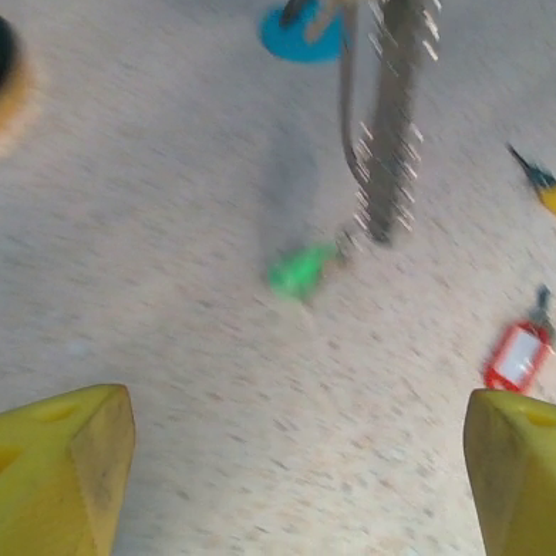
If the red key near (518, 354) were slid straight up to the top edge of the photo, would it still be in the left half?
no
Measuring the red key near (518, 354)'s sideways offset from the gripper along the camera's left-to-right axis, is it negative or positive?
positive
